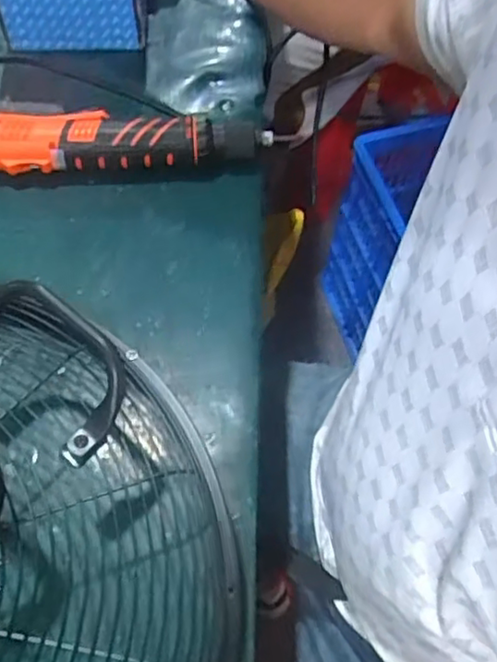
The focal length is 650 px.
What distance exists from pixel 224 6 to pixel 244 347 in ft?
1.349

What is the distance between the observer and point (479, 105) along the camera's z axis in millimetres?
334

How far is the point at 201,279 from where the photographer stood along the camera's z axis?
0.524 metres

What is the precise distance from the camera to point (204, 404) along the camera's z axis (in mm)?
464

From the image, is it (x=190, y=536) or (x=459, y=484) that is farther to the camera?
(x=190, y=536)

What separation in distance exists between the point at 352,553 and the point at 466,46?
328 mm

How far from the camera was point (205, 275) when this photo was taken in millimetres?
527

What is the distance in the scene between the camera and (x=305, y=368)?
71.3 centimetres

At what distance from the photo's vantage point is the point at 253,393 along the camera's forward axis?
0.472 meters

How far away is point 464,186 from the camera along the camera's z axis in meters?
0.339

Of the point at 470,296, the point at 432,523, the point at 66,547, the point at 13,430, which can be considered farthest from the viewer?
the point at 13,430

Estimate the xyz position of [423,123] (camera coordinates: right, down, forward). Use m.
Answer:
(0.302, -0.358, 1.114)

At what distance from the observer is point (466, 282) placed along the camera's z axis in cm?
32.1

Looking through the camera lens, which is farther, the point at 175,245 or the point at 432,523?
the point at 175,245

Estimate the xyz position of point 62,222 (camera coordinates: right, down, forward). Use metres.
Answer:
(-0.157, -0.091, 0.546)

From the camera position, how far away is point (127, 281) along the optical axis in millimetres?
517

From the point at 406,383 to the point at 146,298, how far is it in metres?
0.228

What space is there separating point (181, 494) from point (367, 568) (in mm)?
131

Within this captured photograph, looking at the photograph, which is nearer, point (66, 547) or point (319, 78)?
point (66, 547)

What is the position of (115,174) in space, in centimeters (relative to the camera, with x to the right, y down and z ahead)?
(-11.5, -13.5, 55.9)

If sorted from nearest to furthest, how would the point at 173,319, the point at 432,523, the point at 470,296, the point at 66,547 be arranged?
the point at 470,296
the point at 432,523
the point at 66,547
the point at 173,319

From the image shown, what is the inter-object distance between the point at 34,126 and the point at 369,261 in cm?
75.1
